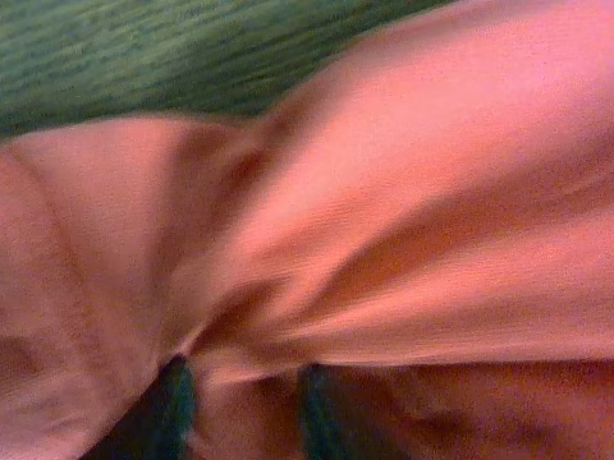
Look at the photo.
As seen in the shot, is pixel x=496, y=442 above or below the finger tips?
below
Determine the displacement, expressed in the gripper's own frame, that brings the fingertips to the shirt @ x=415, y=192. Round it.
4cm to the right, 4cm up, 2cm forward
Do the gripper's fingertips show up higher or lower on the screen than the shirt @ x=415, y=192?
lower
